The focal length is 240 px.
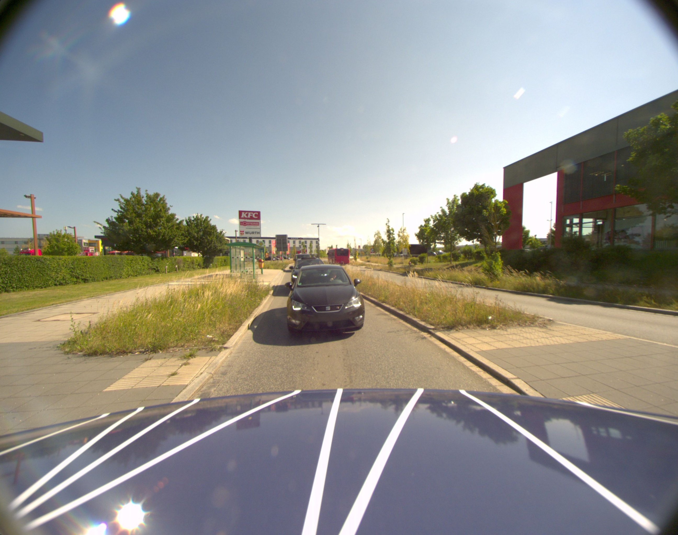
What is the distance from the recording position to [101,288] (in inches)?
453

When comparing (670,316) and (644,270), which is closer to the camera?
(670,316)

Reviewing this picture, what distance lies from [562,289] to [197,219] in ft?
104

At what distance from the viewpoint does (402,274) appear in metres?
22.5

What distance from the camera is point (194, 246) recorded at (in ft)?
89.9

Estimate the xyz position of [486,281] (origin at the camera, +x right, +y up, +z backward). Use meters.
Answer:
(8.20, -0.67, -13.34)

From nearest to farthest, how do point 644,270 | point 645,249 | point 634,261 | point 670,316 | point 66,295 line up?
point 670,316 → point 66,295 → point 644,270 → point 634,261 → point 645,249

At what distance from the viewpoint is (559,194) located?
76.0ft

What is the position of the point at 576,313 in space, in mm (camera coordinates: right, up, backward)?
(7240, -1318, -7289)

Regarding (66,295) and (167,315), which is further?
(66,295)

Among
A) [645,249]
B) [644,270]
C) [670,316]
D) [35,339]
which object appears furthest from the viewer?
[645,249]

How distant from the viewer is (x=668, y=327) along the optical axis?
574 centimetres

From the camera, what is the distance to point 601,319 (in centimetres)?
656

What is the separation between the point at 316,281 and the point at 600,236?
29047mm

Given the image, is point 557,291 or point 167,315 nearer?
point 167,315

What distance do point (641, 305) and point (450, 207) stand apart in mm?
23030

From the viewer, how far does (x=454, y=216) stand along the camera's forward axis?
22802mm

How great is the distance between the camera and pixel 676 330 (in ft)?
17.9

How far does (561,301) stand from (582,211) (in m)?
18.9

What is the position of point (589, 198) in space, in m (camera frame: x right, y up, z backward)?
(21.65, 6.23, -20.70)

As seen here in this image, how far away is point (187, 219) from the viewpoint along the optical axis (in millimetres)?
28056

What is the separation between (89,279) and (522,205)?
3775 cm

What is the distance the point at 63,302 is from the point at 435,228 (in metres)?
34.4
